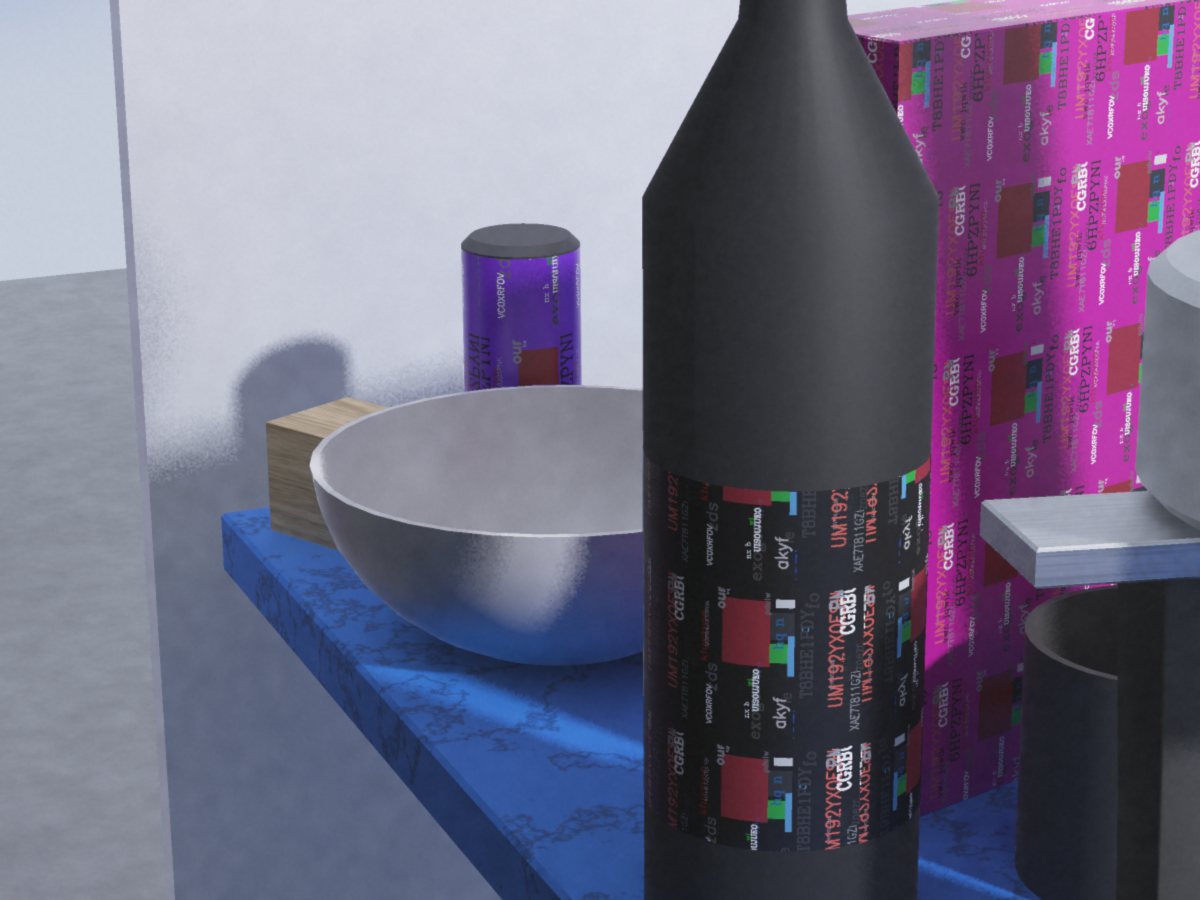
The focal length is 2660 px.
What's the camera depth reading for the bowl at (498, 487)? 1159 mm.
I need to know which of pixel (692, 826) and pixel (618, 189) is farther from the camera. Pixel (618, 189).
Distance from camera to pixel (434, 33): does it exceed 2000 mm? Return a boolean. False
